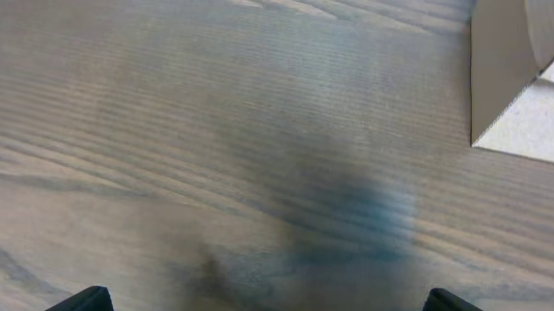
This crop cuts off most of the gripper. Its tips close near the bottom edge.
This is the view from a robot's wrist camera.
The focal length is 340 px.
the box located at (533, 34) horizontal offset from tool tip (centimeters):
13 right
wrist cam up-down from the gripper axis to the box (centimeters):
7 up
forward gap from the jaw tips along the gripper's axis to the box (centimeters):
11
